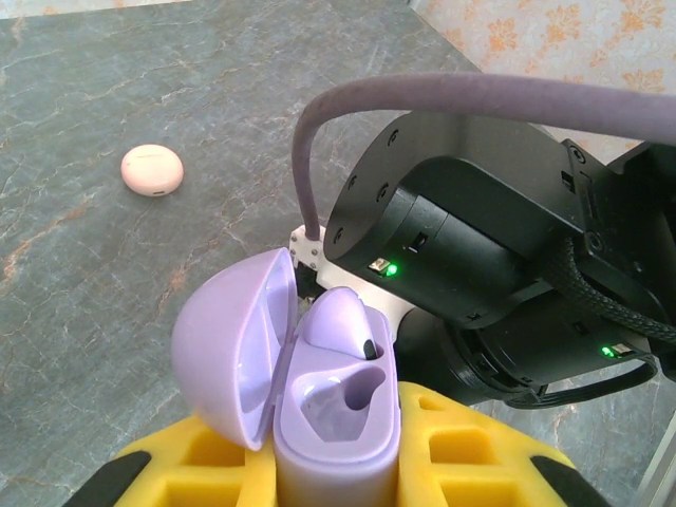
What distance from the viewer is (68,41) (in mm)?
425

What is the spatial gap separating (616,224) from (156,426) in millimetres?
276

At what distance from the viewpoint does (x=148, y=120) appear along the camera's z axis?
0.40m

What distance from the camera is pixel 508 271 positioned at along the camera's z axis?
0.433 feet

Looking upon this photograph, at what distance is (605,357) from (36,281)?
34.3 cm

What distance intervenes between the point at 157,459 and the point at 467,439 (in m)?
0.05

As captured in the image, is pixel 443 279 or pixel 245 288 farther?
pixel 443 279

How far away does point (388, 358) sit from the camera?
0.08 metres

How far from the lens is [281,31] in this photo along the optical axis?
545mm

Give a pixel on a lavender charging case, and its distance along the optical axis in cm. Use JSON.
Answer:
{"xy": [336, 423], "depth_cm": 7.0}

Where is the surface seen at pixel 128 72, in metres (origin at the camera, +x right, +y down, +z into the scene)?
(-0.212, -0.189, 0.427)

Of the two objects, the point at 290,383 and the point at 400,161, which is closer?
the point at 290,383

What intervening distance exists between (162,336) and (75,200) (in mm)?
139

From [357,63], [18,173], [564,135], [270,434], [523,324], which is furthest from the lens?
[564,135]

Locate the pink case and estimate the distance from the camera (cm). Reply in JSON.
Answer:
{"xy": [152, 170], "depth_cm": 34.9}

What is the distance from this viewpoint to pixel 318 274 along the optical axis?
22.3cm

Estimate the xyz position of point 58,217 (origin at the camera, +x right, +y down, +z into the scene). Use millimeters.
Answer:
(-216, -29, 324)

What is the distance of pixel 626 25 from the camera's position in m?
0.54

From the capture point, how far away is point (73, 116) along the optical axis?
1.240ft
